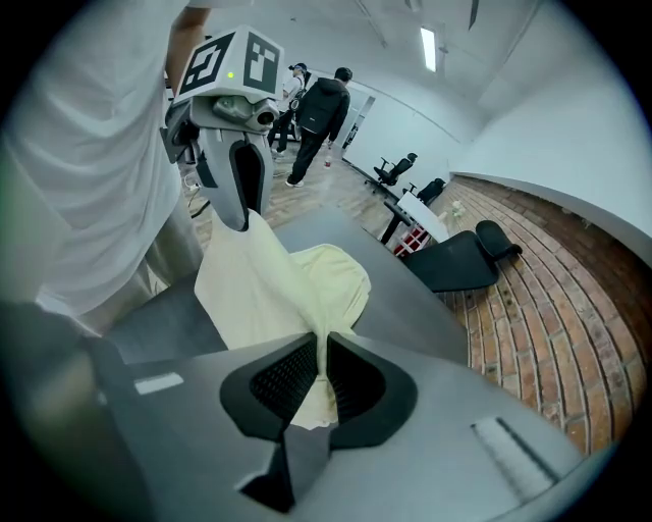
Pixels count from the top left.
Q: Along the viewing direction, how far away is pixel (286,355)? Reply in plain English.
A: The depth of pixel (286,355) is 0.072 m.
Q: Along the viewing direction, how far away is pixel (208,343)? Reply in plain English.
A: The depth of pixel (208,343) is 0.187 m.
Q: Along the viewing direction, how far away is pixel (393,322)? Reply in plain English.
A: The depth of pixel (393,322) is 0.361 m.
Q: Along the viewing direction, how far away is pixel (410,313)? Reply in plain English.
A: The depth of pixel (410,313) is 0.405 m.
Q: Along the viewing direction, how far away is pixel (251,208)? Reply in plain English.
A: The depth of pixel (251,208) is 0.164 m.
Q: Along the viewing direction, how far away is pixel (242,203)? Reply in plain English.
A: The depth of pixel (242,203) is 0.137 m.
